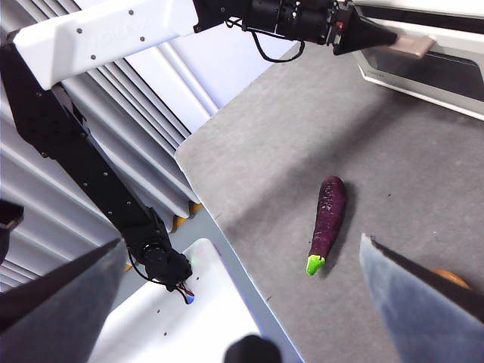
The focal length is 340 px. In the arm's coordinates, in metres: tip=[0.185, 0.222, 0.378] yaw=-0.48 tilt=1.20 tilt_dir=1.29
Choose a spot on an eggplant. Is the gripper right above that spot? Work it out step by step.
Eggplant: at (331, 202)
Going straight down, the gripper lands: below the image
Gap right in the image ≈ -0.005 m
Gap up in the image ≈ 0.276 m
Image right, in the arm's axes = (cos(yaw), sin(yaw)) = (cos(-0.48), sin(-0.48)) = (0.887, -0.462)
Image up, in the arm's axes = (-sin(yaw), cos(yaw)) = (0.462, 0.887)
Move = gap right × image right + gap up × image up = -0.005 × (0.887, -0.462) + 0.276 × (0.462, 0.887) = (0.123, 0.247) m
Target = tip + move = (0.185, 0.222) + (0.123, 0.247) = (0.308, 0.469) m
Length of the move = √(0.123² + 0.247²) = 0.276 m
Lined up (within 0.02 m)? 0.276 ≥ 0.02, so no
